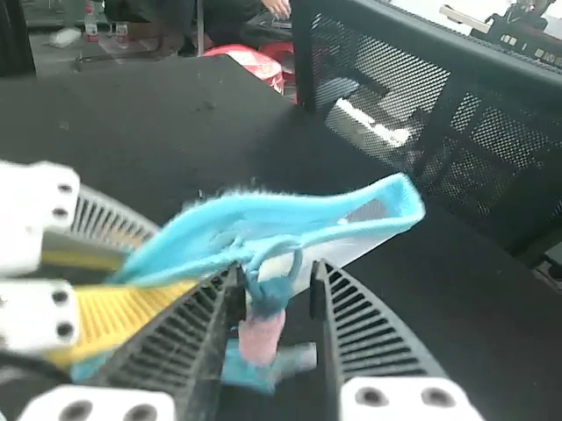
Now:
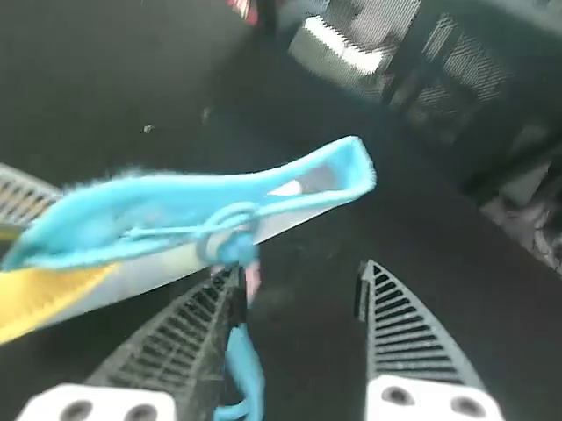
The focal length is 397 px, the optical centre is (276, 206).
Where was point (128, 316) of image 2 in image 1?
hidden
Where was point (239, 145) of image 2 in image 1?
hidden
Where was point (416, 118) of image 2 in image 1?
[450, 188]
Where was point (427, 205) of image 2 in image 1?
[470, 272]
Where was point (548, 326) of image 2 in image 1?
out of view
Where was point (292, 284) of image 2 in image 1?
hidden
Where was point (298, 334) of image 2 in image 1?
hidden
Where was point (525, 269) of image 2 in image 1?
out of view
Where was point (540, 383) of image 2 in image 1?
out of view
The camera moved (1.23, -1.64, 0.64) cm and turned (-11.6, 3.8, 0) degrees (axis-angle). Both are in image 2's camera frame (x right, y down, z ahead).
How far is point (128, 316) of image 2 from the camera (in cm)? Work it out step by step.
Same point in image 1: hidden, so can't triangulate
Depth: about 29.4 cm
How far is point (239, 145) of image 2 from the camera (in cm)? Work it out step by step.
Same point in image 1: hidden, so can't triangulate
Depth: about 40.9 cm
